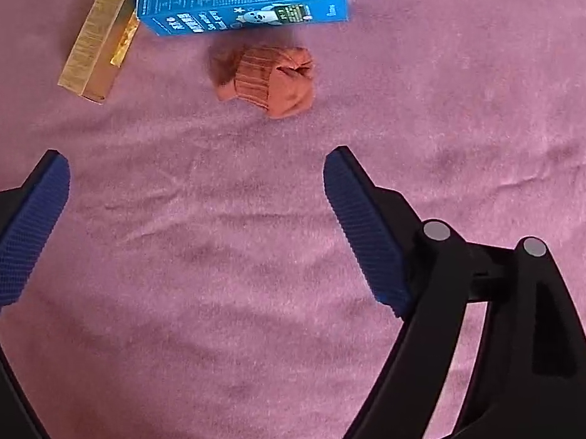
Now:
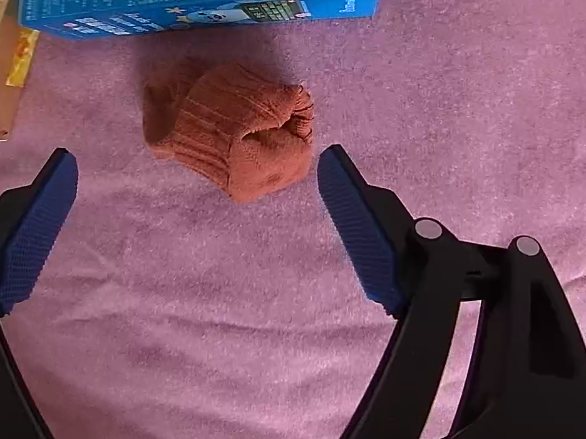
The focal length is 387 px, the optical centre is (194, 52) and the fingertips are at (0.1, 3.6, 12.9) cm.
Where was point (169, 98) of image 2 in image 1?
[231, 62]
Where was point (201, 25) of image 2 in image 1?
[249, 25]
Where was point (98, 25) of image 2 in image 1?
[188, 21]
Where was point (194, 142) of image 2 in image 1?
[249, 78]
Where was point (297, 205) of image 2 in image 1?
[305, 127]
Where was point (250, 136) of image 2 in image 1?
[280, 70]
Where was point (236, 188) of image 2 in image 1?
[272, 105]
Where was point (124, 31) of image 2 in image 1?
[200, 28]
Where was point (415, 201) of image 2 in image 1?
[377, 122]
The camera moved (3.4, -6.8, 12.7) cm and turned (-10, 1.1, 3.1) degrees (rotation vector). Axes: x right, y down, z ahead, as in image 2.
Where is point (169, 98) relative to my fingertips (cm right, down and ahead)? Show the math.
Same point in image 1: (231, 62)
Lens distortion: small
Corrected for the turn = (231, 62) rotated by (10, -1.1, -3.1) degrees = (223, -8)
Shift in y = -8 - 98 = -106 px
Pixels from centre = -8 - 52 = -60 px
Depth = (focal length * move down - pixels from centre * move ahead) / shift = (387 * (-6.8) - (-60) * 12.7) / (-106) = (-2631.6 - (-762)) / (-106) = -1869.6 / (-106) = 17.6 cm
Right of the camera = (x - centre x) * depth / focal length = (169 - 194) * 17.6 / 387 = -1.1 cm
Down from the camera = (y - centre y) * depth / focal length = (98 - 52) * 17.6 / 387 = 2.1 cm
Offset = (right, down, depth) - fingertips = (-1.1, 2.1, 17.6) - (0.1, 3.6, 12.9) = (-1.2, -1.5, 4.7) cm
Between the fingers? no
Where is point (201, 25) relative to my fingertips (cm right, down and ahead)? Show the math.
Same point in image 1: (249, 25)
Lens distortion: small
Corrected for the turn = (249, 25) rotated by (10, -1.1, -3.1) degrees = (239, -47)
Shift in y = -47 - 25 = -72 px
Pixels from centre = -47 - 52 = -99 px
Depth = (focal length * move down - pixels from centre * move ahead) / shift = (387 * (-6.8) - (-99) * 12.7) / (-72) = (-2631.6 - (-1257.3)) / (-72) = -1374.3 / (-72) = 19.1 cm
Right of the camera = (x - centre x) * depth / focal length = (201 - 194) * 19.1 / 387 = 0.3 cm
Down from the camera = (y - centre y) * depth / focal length = (25 - 52) * 19.1 / 387 = -1.3 cm
Offset = (right, down, depth) - fingertips = (0.3, -1.3, 19.1) - (0.1, 3.6, 12.9) = (0.2, -4.9, 6.2) cm
Between the fingers? no
